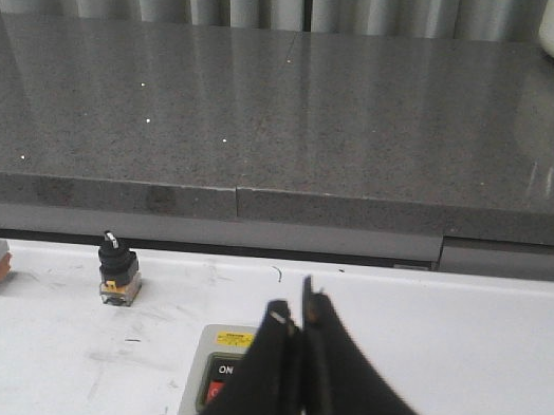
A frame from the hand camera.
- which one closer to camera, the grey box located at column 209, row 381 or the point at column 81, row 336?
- It looks like the grey box located at column 209, row 381 is nearer.
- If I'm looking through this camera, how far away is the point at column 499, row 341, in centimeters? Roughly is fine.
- Roughly 50 centimeters from the viewpoint.
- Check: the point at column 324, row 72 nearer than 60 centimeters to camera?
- No.
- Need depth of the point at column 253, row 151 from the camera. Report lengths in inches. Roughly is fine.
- The depth is 24 inches.
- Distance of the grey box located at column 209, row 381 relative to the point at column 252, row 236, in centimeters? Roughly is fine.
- Approximately 22 centimeters.
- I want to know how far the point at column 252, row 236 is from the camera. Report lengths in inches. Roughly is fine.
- Somewhere near 23 inches.
